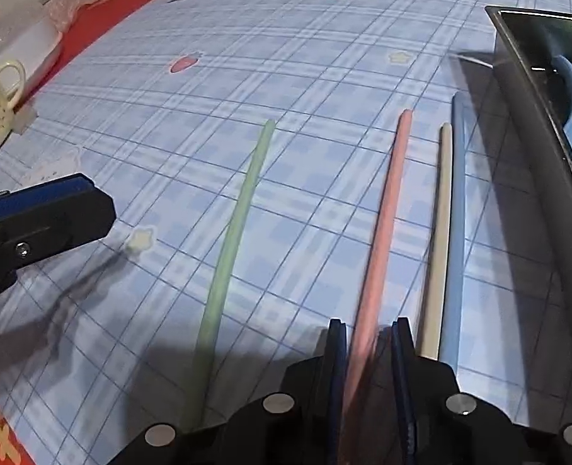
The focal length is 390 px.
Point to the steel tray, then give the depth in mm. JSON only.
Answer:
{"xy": [562, 164], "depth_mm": 104}

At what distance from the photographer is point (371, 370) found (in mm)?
124

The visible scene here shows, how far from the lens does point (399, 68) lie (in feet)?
0.72

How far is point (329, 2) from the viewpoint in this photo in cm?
30.6

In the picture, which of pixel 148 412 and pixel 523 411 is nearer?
pixel 523 411

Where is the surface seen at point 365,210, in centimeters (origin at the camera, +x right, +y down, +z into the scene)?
(3.4, -1.0, 16.3)

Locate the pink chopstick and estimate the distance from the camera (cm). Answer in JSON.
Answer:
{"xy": [388, 196], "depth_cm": 16.0}

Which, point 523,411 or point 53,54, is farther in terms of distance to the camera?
point 53,54

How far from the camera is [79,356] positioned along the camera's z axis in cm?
15.8

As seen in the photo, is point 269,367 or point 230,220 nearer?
point 269,367

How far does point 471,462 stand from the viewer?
0.182 ft

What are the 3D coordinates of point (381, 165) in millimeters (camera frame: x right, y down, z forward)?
(44, -31, 175)

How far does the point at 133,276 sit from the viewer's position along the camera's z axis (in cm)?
17.5

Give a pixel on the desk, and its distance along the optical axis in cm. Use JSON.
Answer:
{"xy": [303, 51], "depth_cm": 25.7}

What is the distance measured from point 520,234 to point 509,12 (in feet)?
0.45

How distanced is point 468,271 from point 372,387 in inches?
2.24

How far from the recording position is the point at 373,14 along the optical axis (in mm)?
275

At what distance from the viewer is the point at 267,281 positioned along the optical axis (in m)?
0.15

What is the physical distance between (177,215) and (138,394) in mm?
88

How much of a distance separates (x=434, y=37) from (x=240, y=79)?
140 mm
